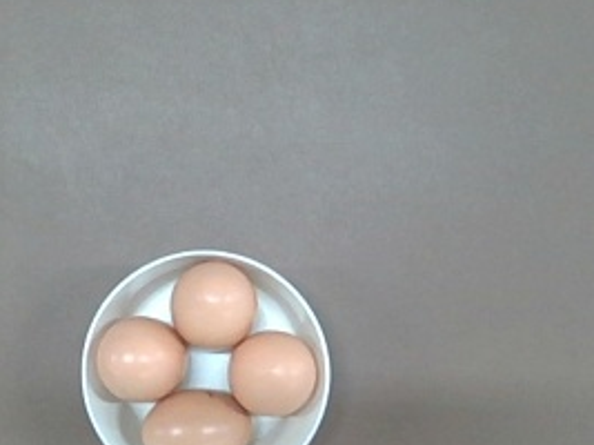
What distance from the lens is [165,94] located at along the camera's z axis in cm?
45.5

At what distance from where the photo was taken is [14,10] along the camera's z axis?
45.3 centimetres

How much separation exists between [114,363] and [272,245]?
10.7 cm

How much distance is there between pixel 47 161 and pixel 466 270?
22.6 cm

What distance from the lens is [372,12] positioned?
461 mm

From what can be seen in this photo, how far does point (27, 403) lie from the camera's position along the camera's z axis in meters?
0.45

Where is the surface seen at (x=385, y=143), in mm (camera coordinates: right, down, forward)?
(45, -39, 460)

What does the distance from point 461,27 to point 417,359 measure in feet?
0.56

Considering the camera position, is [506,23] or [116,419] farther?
[506,23]

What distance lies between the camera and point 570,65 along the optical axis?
1.525 feet

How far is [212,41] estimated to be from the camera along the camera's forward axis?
457 mm

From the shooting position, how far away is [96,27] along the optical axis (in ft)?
1.49

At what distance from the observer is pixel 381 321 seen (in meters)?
0.46

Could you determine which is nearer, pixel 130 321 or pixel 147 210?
pixel 130 321

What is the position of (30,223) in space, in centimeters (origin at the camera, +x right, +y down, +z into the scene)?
(-14.2, 0.0, 45.0)

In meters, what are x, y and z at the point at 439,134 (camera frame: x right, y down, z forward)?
(0.072, -0.043, 0.461)

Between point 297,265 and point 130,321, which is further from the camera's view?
point 297,265

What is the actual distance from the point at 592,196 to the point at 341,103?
138 millimetres

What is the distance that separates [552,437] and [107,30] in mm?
316

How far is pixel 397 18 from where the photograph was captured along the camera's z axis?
0.46 metres

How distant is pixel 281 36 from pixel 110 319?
0.17 meters
